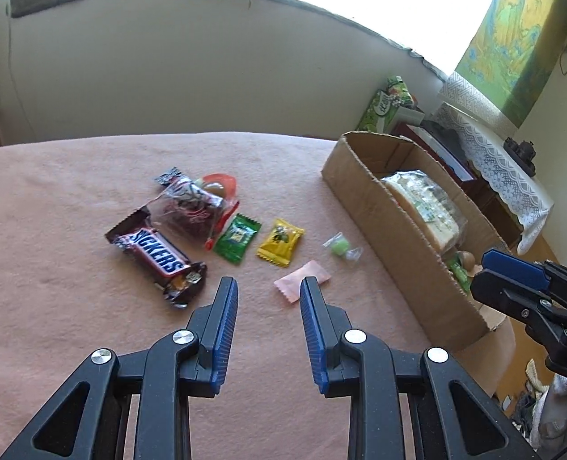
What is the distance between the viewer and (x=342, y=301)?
8.70 inches

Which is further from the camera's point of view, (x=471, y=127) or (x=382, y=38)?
(x=471, y=127)

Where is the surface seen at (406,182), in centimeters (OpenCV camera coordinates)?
(14.9, -5.6, 30.7)

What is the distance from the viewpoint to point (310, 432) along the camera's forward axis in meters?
0.143

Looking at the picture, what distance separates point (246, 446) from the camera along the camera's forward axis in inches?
5.01

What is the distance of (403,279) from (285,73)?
65.8 centimetres

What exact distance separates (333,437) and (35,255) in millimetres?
253

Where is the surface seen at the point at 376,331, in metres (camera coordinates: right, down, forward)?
(0.078, 0.085, 0.210)

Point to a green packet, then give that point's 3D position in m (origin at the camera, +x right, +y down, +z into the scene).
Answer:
(237,238), at (-0.037, 0.007, 0.223)

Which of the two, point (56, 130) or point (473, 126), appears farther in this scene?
point (473, 126)

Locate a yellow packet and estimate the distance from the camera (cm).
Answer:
[280,247], 23.1 cm

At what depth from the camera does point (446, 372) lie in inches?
2.36

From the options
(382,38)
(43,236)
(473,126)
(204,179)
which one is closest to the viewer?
(43,236)

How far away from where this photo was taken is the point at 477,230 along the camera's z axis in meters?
0.302

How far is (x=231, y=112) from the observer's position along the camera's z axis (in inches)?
28.08

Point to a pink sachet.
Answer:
(292, 282)

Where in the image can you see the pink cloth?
(28, 297)

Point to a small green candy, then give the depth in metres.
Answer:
[340,247], 0.247 metres

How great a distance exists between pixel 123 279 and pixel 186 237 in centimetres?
6.3

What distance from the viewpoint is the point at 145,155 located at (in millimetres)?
253

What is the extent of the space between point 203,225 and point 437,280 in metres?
0.194

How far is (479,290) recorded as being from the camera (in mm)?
126
